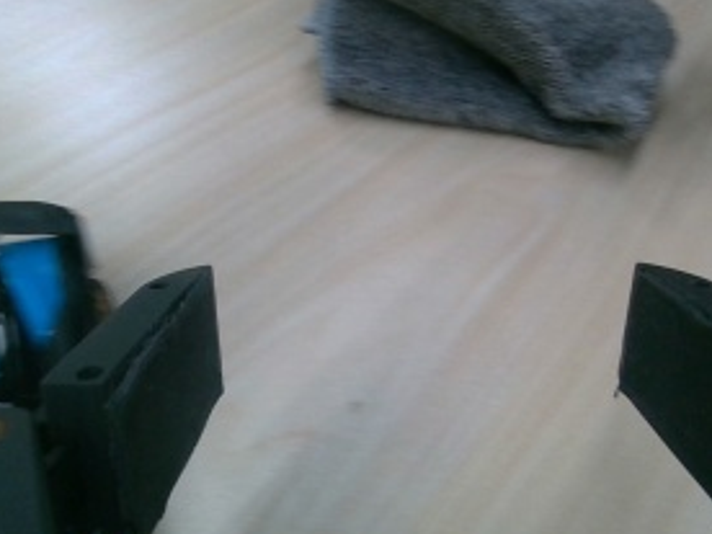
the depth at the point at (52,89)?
22.5 cm or so.
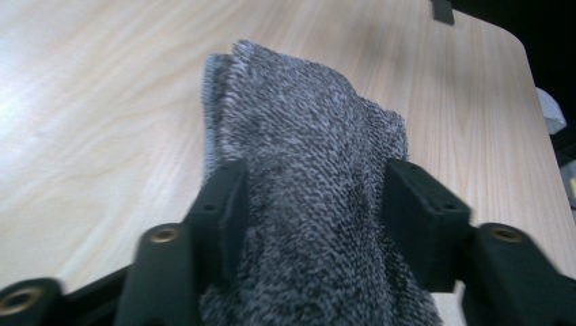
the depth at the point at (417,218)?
7.3 cm or so.
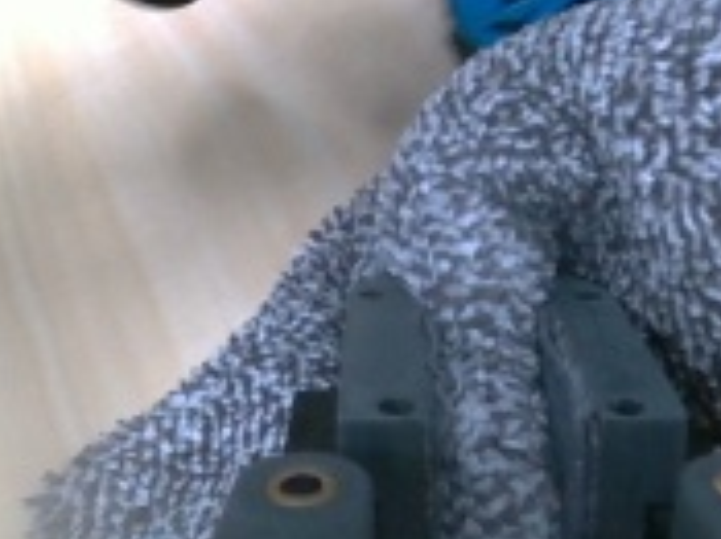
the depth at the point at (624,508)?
7.2 cm or so.
